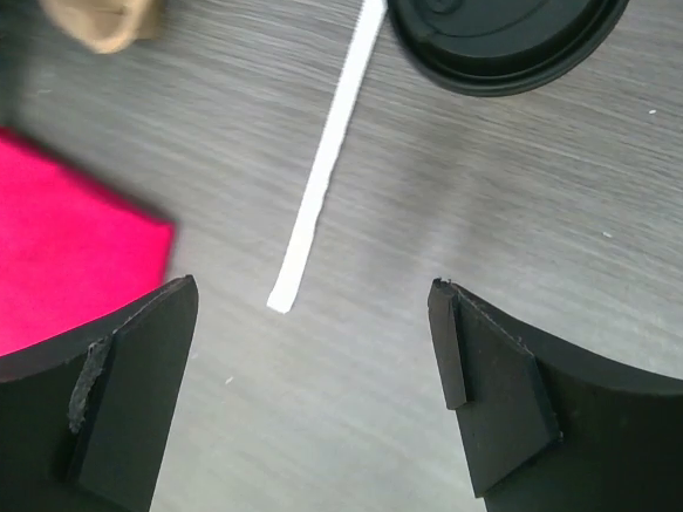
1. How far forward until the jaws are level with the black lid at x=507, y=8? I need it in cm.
7.7
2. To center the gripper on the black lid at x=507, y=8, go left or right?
right
